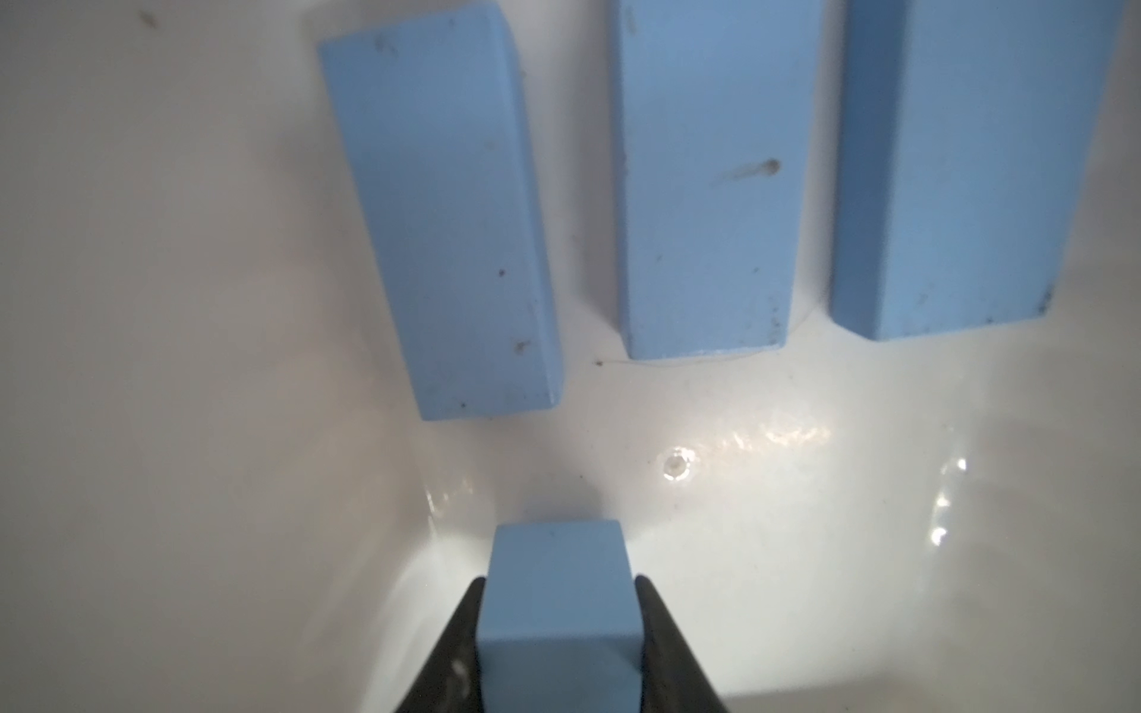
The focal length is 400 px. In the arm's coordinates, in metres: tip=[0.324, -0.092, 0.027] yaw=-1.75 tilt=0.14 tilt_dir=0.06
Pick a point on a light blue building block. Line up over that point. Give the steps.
Light blue building block: at (560, 615)
Where the gripper would land: (564, 593)
Offset right in the image ≈ -0.001 m
Offset up in the image ≈ 0.011 m (measured in the arm's xy plane; from this camera angle, the point appears below the landing spot)
Image right, in the arm's axes = (cos(yaw), sin(yaw)) = (cos(-1.75), sin(-1.75)) = (-0.178, -0.984)
Image up, in the arm's axes = (-sin(yaw), cos(yaw)) = (0.984, -0.178)
Move = offset right · image right + offset up · image up = -0.001 · (-0.178, -0.984) + 0.011 · (0.984, -0.178) = (0.011, -0.001) m
Goal = tip + move = (0.324, -0.092) + (0.011, -0.001) = (0.335, -0.093) m
Length of the move = √(0.011² + (-0.001)²) = 0.011 m
Lined up before the move (within 0.02 m)? 0.011 < 0.02, so yes
